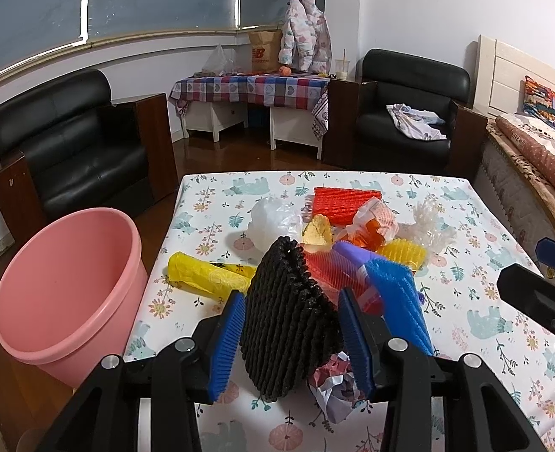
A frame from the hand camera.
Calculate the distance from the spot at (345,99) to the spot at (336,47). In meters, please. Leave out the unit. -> 0.763
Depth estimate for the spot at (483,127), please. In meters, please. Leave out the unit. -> 0.958
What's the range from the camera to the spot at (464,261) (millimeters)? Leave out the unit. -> 262
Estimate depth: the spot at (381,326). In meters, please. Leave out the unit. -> 0.086
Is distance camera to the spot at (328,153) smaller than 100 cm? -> No.
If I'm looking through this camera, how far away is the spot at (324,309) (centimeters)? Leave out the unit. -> 12.4
